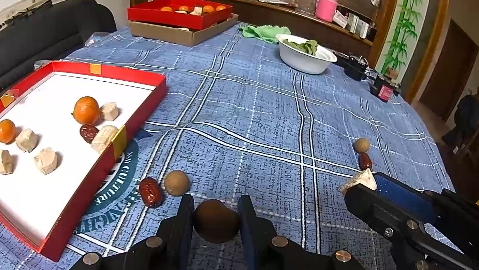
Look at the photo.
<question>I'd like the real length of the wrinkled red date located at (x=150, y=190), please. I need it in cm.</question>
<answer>2.7</answer>
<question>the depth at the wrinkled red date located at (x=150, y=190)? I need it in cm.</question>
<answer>16.7</answer>
